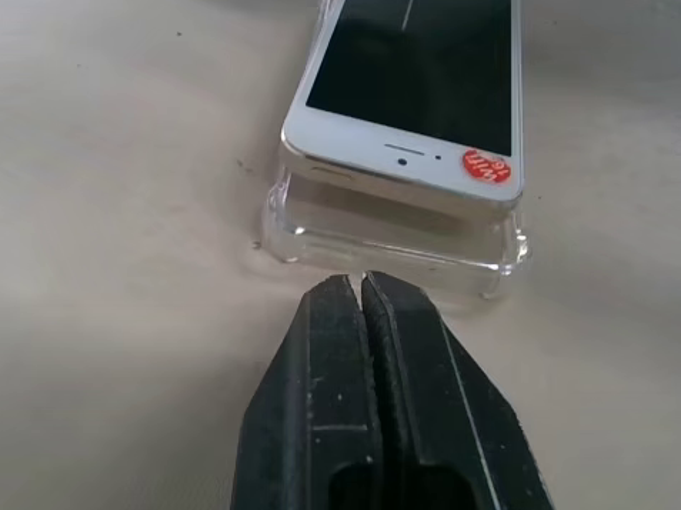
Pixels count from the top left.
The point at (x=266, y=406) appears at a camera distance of 6.5 cm.
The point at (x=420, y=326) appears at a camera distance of 7.3 cm.
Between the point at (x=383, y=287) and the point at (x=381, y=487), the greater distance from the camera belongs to the point at (x=383, y=287).
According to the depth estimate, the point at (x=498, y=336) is 11.7 cm from the camera.
